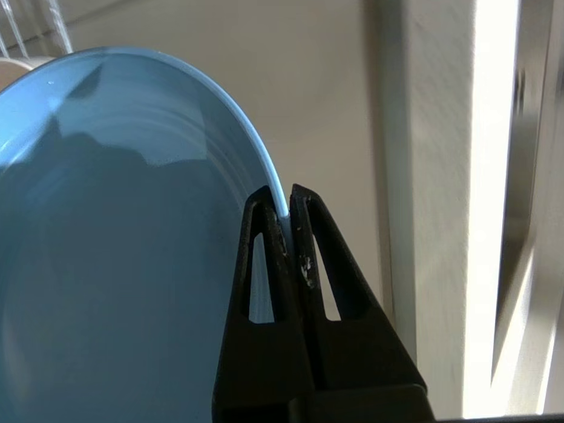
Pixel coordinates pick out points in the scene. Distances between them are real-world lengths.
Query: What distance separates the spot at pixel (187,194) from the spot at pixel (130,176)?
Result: 1.4 inches
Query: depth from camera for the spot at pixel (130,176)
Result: 7.5 inches
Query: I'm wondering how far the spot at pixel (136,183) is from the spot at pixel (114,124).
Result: 1.2 inches
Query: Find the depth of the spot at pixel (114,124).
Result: 7.4 inches
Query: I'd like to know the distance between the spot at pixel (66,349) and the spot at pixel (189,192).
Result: 4.3 inches
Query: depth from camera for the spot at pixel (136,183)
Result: 7.4 inches
